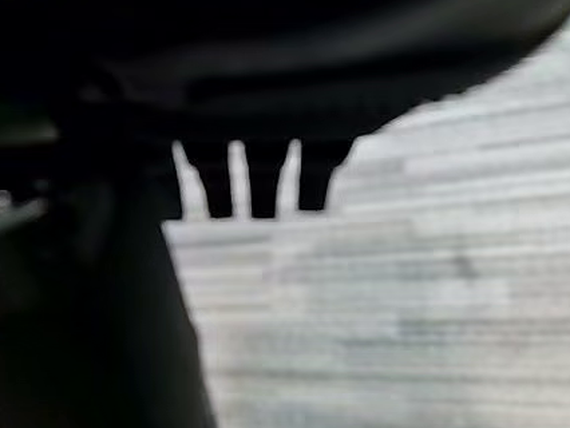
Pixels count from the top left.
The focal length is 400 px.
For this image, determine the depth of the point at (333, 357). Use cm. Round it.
Approximately 57 centimetres.
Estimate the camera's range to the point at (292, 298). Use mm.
I'd say 611 millimetres.
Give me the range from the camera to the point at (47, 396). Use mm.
Roughly 71 millimetres from the viewpoint.
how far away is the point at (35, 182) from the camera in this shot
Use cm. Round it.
Looks like 6 centimetres.
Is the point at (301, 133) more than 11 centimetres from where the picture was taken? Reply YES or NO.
NO.
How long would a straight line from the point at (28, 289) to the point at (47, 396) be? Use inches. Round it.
It comes to 1 inch.
